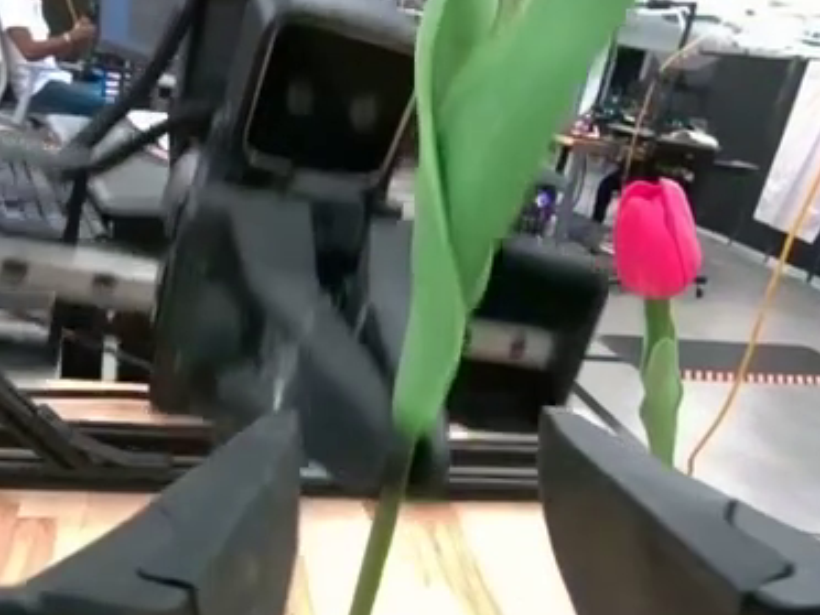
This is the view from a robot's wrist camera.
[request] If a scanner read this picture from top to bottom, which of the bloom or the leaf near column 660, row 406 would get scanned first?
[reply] the bloom
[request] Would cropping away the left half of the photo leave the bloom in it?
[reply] yes
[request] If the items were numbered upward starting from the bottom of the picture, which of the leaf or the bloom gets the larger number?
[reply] the bloom
